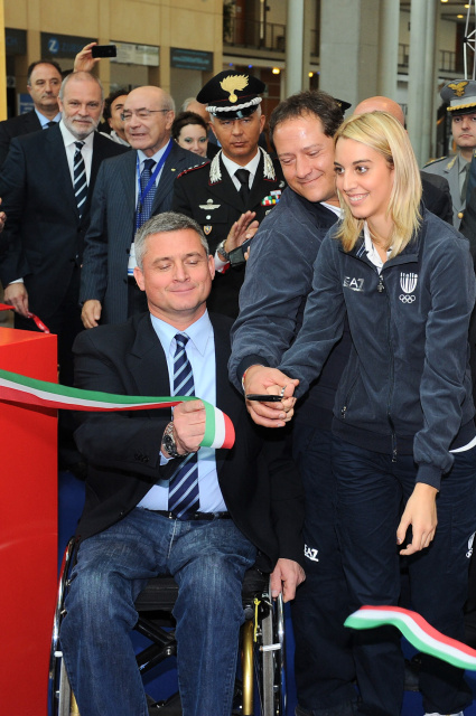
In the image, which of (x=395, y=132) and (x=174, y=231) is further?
(x=174, y=231)

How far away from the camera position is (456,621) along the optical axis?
7.63 ft

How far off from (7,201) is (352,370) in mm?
2765

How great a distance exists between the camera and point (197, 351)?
2.54 m

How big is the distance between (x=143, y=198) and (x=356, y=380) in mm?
2184

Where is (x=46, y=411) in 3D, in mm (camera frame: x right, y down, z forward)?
(-507, 141, 2465)

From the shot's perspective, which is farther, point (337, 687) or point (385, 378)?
point (337, 687)

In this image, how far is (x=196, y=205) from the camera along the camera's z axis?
3.57 metres

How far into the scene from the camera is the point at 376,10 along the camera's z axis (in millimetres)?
7723

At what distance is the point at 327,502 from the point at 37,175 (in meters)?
2.63

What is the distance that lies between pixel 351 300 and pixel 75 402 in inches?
27.3

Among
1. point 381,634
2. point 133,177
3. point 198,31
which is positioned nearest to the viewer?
point 381,634

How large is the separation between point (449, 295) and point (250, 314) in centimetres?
57

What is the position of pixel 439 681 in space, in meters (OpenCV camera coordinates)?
(0.52, 0.83, 2.40)

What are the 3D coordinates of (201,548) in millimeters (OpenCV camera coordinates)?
(-92, 475, 2316)

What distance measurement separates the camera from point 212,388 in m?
2.52

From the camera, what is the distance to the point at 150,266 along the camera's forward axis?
2561 millimetres

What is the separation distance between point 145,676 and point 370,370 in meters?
1.38

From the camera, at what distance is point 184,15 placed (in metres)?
17.0

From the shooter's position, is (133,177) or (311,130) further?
(133,177)

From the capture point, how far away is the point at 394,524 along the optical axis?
232 centimetres

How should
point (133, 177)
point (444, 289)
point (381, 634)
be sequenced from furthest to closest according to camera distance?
point (133, 177) → point (381, 634) → point (444, 289)

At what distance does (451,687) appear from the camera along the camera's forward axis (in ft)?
7.86
